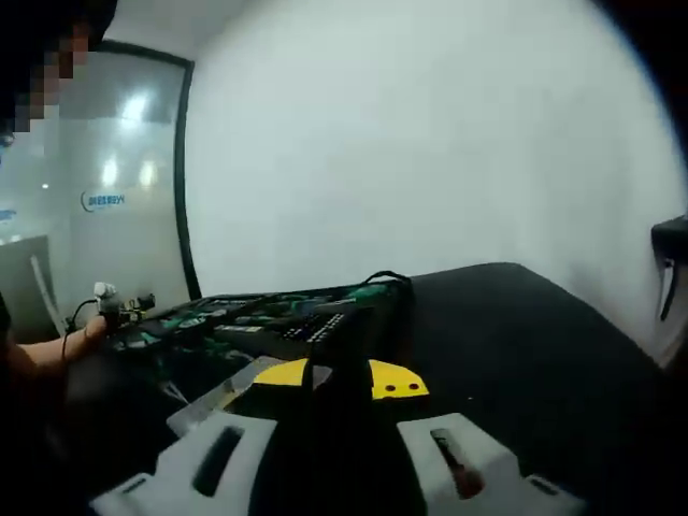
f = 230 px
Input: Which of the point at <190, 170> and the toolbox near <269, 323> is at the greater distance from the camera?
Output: the point at <190, 170>
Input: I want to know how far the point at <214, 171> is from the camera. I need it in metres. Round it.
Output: roughly 0.80 metres
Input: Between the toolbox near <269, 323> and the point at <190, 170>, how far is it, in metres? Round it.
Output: roughly 1.04 metres
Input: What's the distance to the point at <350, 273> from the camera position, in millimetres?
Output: roughly 624 millimetres
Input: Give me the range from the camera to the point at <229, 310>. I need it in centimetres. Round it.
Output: roughly 39 centimetres
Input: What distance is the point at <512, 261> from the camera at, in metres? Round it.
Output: roughly 0.44 metres
